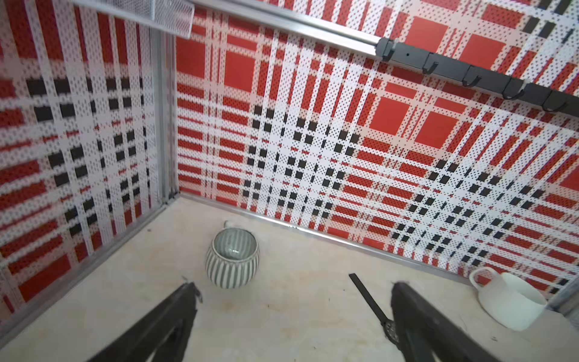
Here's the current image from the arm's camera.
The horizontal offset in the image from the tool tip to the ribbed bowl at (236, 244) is 0.117 m left.
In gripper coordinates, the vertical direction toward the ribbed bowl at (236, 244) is down.
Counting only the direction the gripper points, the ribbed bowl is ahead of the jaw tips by 0.259 m.
